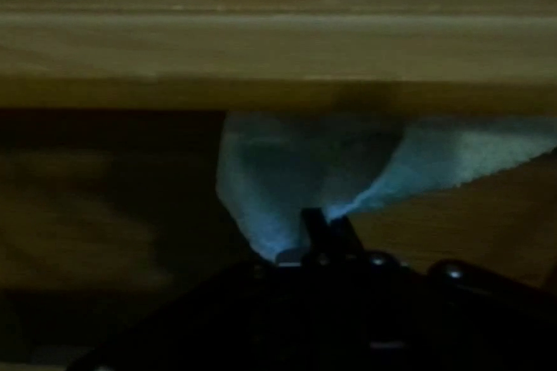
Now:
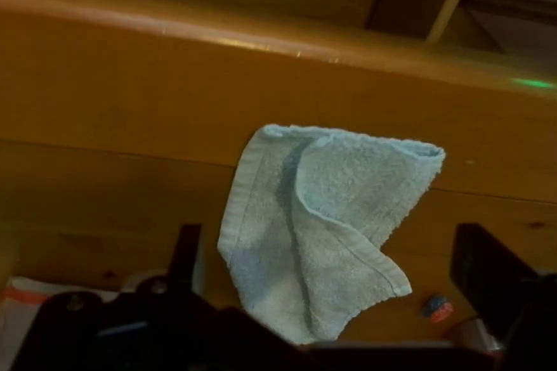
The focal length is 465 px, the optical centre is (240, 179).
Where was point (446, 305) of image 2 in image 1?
out of view
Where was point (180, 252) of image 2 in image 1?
on the gripper
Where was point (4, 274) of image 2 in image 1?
out of view
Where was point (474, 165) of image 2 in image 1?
out of view
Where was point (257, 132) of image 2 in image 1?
out of view
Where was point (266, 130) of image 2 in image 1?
out of view
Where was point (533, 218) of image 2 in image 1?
out of view
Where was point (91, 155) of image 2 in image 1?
out of view
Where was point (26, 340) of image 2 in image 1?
on the gripper
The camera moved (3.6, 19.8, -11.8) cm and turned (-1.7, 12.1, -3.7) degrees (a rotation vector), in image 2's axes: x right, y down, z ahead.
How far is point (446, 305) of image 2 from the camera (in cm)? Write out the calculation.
In image 1: out of view, so can't triangulate
Estimated depth ~ 41.5 cm
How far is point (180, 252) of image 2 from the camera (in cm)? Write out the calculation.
In image 1: it moves with the camera, so can't triangulate
Estimated depth ~ 13.6 cm
